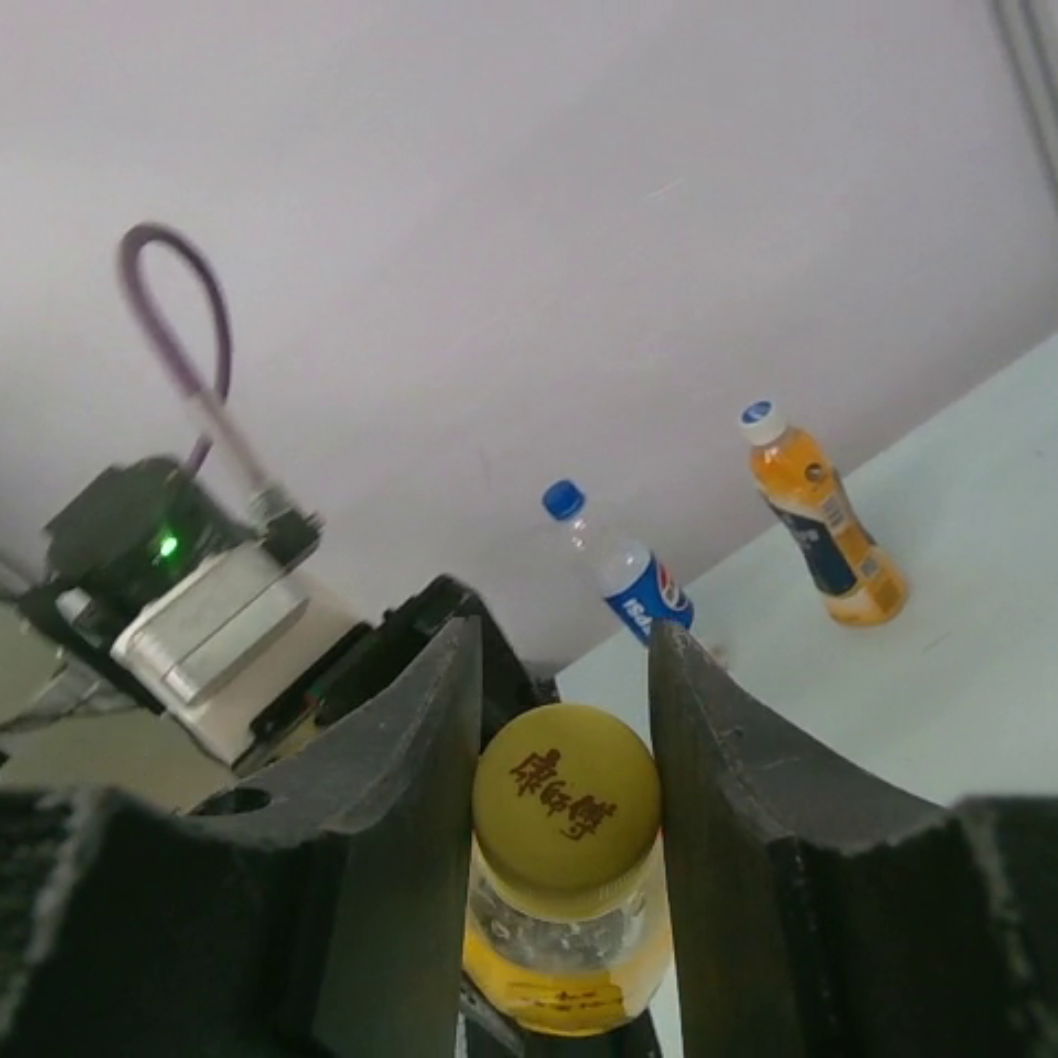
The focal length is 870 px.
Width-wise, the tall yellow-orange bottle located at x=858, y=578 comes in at 49 millimetres.
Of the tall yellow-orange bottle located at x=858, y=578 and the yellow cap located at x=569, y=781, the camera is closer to the yellow cap.
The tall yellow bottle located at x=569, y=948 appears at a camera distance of 147 millimetres.
